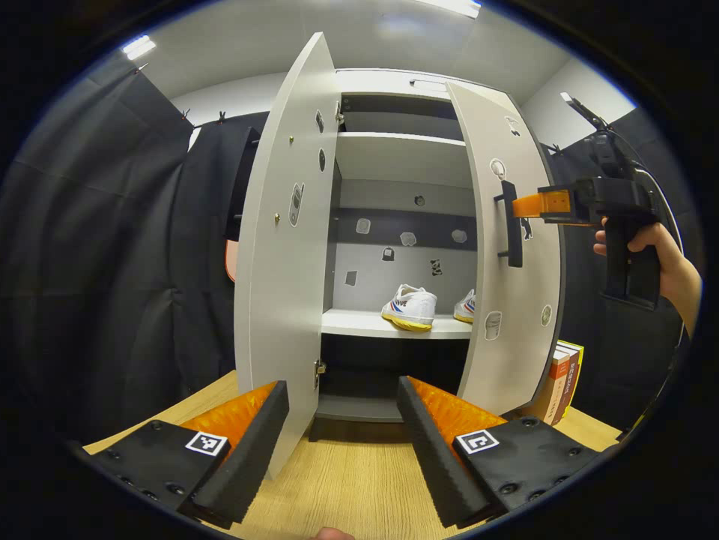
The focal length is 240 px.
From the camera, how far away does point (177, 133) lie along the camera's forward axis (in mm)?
721

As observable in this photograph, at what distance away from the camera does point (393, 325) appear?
0.437 metres

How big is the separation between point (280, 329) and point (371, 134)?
0.486m

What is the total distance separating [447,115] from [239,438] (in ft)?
2.541

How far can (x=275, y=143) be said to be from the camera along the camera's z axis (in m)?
0.166

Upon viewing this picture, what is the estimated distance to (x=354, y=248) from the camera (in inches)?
26.37

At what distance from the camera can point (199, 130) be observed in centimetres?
87.8

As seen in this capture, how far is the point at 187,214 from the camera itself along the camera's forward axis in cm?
82.5

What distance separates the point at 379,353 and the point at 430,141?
26.03 inches

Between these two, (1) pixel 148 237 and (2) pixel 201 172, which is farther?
(2) pixel 201 172

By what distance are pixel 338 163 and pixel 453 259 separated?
44.1cm

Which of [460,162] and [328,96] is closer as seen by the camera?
[328,96]

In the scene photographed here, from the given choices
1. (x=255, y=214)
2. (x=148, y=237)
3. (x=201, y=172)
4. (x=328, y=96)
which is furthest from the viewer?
(x=201, y=172)

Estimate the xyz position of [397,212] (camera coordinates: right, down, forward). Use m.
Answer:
(0.110, -0.185, 0.661)

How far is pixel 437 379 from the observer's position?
633 millimetres

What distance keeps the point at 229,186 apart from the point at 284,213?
96.1 centimetres

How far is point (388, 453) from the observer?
1.318 ft

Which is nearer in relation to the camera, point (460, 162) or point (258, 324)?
point (258, 324)

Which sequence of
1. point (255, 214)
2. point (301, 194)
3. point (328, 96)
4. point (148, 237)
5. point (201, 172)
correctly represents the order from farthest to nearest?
point (201, 172)
point (148, 237)
point (328, 96)
point (301, 194)
point (255, 214)

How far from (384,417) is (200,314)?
912 mm

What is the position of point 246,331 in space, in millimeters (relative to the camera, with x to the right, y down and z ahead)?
(-80, 50, 153)

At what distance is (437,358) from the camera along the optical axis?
676 millimetres

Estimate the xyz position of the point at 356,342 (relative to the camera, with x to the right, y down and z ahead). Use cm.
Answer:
(-0.8, 24.3, 68.1)
